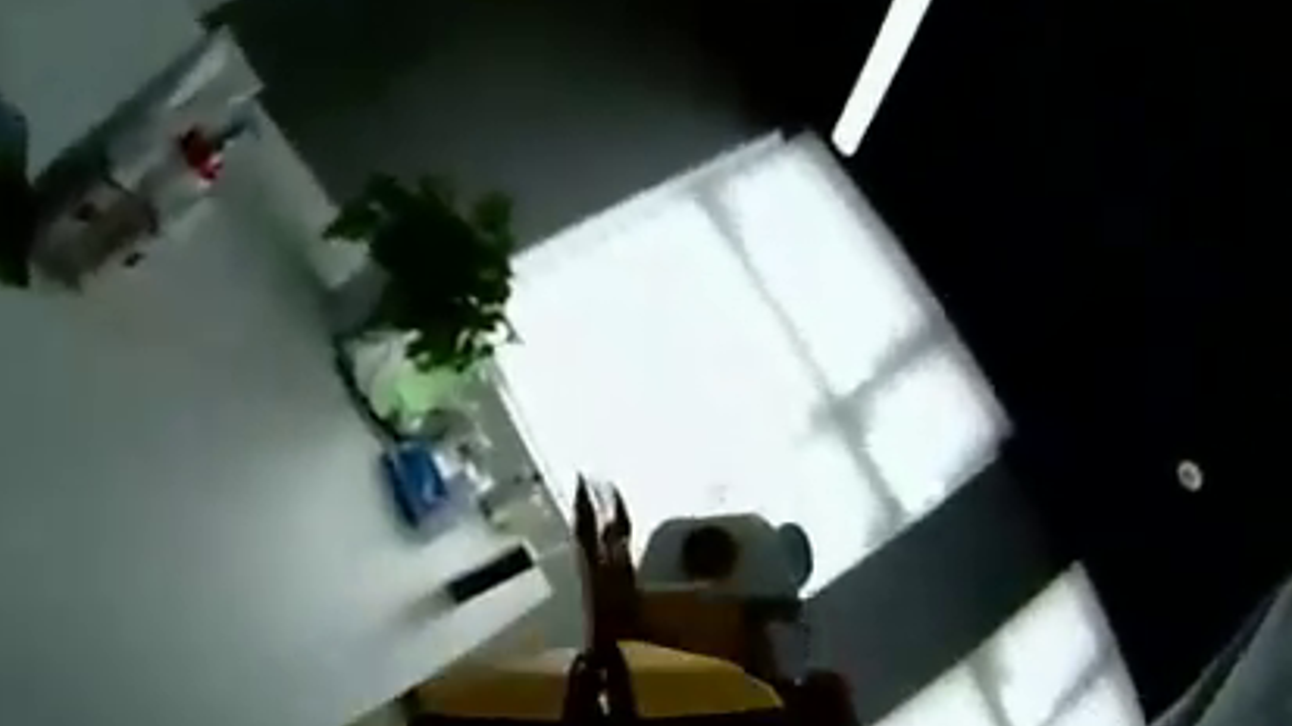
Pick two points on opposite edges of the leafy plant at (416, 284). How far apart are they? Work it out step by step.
True size ≈ 33.4 cm
Endpoints: (412, 359), (423, 181)
Size in pixels = sqrt((423 - 412)^2 + (359 - 181)^2) = 178 px
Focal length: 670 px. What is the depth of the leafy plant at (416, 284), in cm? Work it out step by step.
Distance from the camera = focal length * true size / size in pixels = 670 * 33.4 / 178 = 125.7 cm
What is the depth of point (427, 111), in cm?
288.0
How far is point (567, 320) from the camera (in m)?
2.704
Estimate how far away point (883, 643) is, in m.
2.338
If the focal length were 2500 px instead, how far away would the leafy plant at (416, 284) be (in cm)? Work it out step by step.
Distance from the camera = focal length * true size / size in pixels = 2500 * 33.4 / 178 = 469.1 cm
